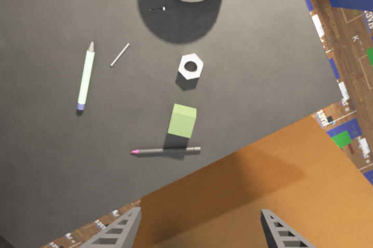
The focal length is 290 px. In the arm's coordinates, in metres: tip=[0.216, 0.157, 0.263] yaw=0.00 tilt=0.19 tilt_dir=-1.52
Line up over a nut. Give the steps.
Nut: pixel (189, 73)
Going straight down, the gripper lands at: (202, 69)
Offset right in the picture ~ -0.019 m
Offset up in the picture ~ -0.004 m
Picture right, in the arm's axes = (cos(yaw), sin(yaw)) = (cos(0.00), sin(0.00)) = (1.000, 0.000)
Picture up, in the arm's axes = (-sin(yaw), cos(yaw)) = (0.000, 1.000)
Move = offset right * picture right + offset up * picture up = -0.019 * (1.000, 0.000) + (-0.004) * (0.000, 1.000) = (-0.019, -0.004) m
Target = tip + move = (0.216, 0.157) + (-0.019, -0.004) = (0.197, 0.153) m
Distance to move = sqrt((-0.019)**2 + (-0.004)**2) = 0.019 m
Already lined up (within 0.02 m)? 0.019 < 0.02, so yes
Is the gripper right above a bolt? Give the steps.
Bolt: pixel (158, 9)
Going straight down, the gripper lands at: (202, 69)
Offset right in the picture ~ -0.063 m
Offset up in the picture ~ 0.085 m
Picture right, in the arm's axes = (cos(yaw), sin(yaw)) = (cos(0.00), sin(0.00)) = (1.000, 0.000)
Picture up, in the arm's axes = (-sin(yaw), cos(yaw)) = (0.000, 1.000)
Move = offset right * picture right + offset up * picture up = -0.063 * (1.000, 0.000) + 0.085 * (0.000, 1.000) = (-0.063, 0.085) m
Target = tip + move = (0.216, 0.157) + (-0.063, 0.085) = (0.153, 0.242) m
Distance to move = sqrt((-0.063)**2 + 0.085**2) = 0.106 m
Lined up (within 0.02 m)? 0.106 >= 0.02, so no
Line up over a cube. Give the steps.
Cube: pixel (182, 121)
Going straight down, the gripper lands at: (202, 69)
Offset right in the picture ~ -0.028 m
Offset up in the picture ~ -0.072 m
Picture right, in the arm's axes = (cos(yaw), sin(yaw)) = (cos(0.00), sin(0.00)) = (1.000, 0.000)
Picture up, in the arm's axes = (-sin(yaw), cos(yaw)) = (0.000, 1.000)
Move = offset right * picture right + offset up * picture up = -0.028 * (1.000, 0.000) + (-0.072) * (0.000, 1.000) = (-0.028, -0.072) m
Target = tip + move = (0.216, 0.157) + (-0.028, -0.072) = (0.188, 0.085) m
Distance to move = sqrt((-0.028)**2 + (-0.072)**2) = 0.077 m
Already lined up (within 0.02 m)? 0.077 >= 0.02, so no
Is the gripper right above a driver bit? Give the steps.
Driver bit: pixel (120, 54)
Going straight down, the gripper lands at: (202, 69)
Offset right in the picture ~ -0.122 m
Offset up in the picture ~ 0.020 m
Picture right, in the arm's axes = (cos(yaw), sin(yaw)) = (cos(0.00), sin(0.00)) = (1.000, 0.000)
Picture up, in the arm's axes = (-sin(yaw), cos(yaw)) = (0.000, 1.000)
Move = offset right * picture right + offset up * picture up = -0.122 * (1.000, 0.000) + 0.020 * (0.000, 1.000) = (-0.122, 0.020) m
Target = tip + move = (0.216, 0.157) + (-0.122, 0.020) = (0.094, 0.177) m
Distance to move = sqrt((-0.122)**2 + 0.020**2) = 0.124 m
Lined up (within 0.02 m)? 0.124 >= 0.02, so no
